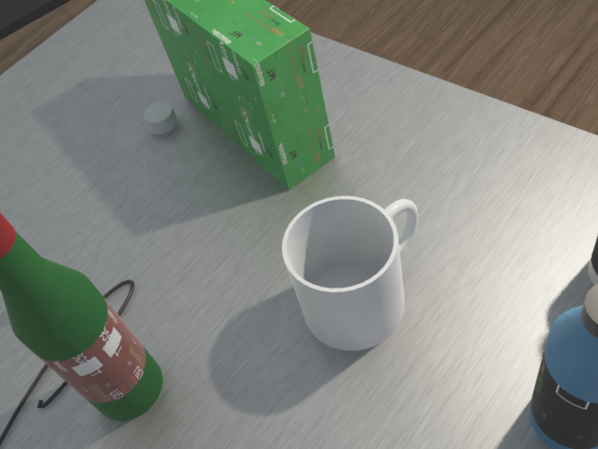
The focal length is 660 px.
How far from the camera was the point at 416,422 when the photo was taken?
0.494 meters

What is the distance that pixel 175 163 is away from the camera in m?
0.703

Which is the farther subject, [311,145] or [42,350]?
[311,145]

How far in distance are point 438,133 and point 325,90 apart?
0.462 ft

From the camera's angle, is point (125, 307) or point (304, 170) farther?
point (304, 170)

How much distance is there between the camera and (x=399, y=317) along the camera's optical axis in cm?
53.7

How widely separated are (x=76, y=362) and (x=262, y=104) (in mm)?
257

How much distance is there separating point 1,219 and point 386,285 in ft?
0.862

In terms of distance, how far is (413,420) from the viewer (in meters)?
0.496

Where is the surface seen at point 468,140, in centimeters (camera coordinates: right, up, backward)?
(16.6, 8.2, -64.9)

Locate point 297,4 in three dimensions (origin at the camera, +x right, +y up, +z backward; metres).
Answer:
(-0.004, 0.677, -2.033)

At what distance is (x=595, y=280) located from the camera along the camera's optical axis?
0.529m

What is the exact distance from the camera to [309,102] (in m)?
0.594

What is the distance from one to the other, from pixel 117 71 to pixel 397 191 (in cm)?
40.5

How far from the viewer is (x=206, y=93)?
26.90 inches

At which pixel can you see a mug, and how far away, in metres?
(349, 258), 0.579 metres

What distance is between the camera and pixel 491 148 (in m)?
0.638

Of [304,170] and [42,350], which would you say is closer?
[42,350]

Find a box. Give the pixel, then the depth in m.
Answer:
[250,78], 0.547 m

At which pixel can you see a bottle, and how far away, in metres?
[62,318], 0.422 metres
